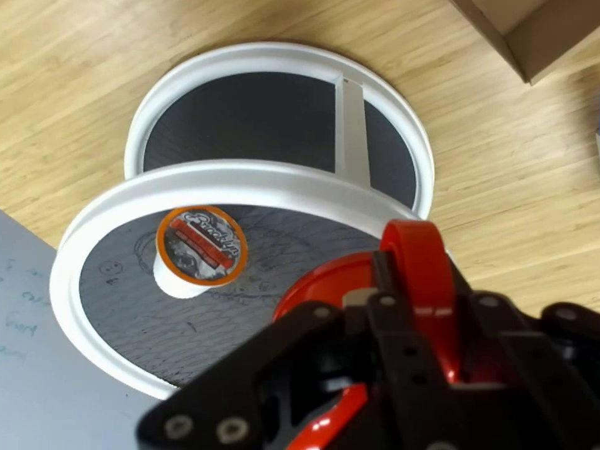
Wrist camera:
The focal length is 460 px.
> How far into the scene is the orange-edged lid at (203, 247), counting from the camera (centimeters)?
Roughly 25cm.
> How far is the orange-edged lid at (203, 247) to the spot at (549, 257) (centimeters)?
I'd say 45cm.
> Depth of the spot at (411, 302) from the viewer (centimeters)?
Roughly 13cm.
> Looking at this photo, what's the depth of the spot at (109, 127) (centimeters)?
About 45cm from the camera.
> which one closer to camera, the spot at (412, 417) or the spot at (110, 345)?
Pretty sure it's the spot at (412, 417).
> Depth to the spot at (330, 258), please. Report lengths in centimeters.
It's about 29cm away.
